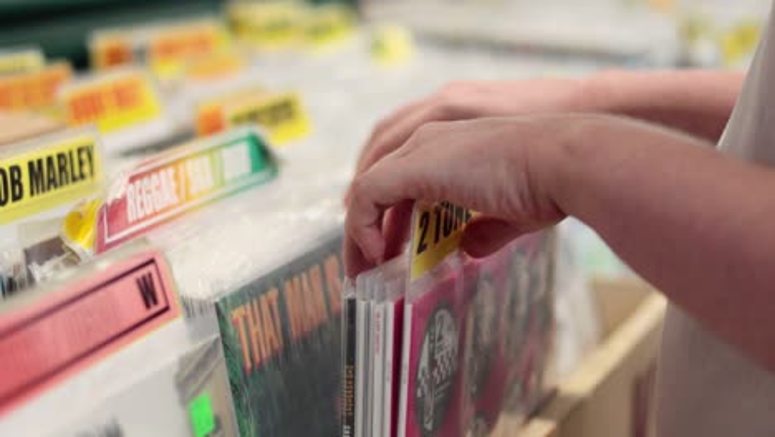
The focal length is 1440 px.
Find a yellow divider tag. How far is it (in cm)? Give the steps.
Pixel: (111, 101)
Edge pixels: (63, 105), (158, 96)
Span in the image = √((158 - 63)² + (105 - 96)²) = 95 px
Physical span ≈ 8.0 cm
Distance from the camera = focal length · physical span / span in the image = 1440 · 8.0 / 95 = 121.3 cm
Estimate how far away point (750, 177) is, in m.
0.712
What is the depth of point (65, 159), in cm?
93.5
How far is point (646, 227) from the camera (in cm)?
72.7
